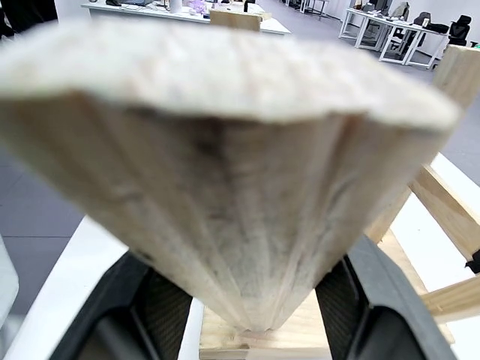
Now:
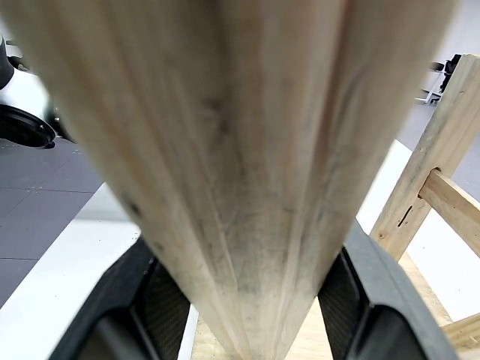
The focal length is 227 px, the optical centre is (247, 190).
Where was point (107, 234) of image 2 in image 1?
hidden
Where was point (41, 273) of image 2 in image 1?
[61, 272]
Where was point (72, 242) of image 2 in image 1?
[85, 241]
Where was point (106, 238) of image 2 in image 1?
hidden
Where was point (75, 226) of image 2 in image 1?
[86, 225]
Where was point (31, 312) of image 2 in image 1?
[57, 309]
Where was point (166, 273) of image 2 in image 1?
on the gripper
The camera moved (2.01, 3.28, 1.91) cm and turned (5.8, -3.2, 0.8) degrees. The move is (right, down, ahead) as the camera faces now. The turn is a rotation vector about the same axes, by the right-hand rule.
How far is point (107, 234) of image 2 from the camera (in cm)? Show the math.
Same point in image 1: hidden, so can't triangulate
Depth by eye ≈ 27.1 cm
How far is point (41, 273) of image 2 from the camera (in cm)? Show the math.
Same point in image 1: (61, 272)
Lens distortion: small
Without the rotation = (61, 272) rotated by (-5.8, 3.2, -0.8) degrees = (75, 297)
Disparity in x = 75 − 41 = 34 px
Pixels from centre = 75 − 247 = -172 px
Depth = (focal length × move right − pixels from centre × move ahead) ÷ disparity = (227 × 2.01 − (-172) × 1.91) ÷ 34 = (456.27 − (-328.52)) ÷ 34 = 784.79 ÷ 34 = 23.1 cm
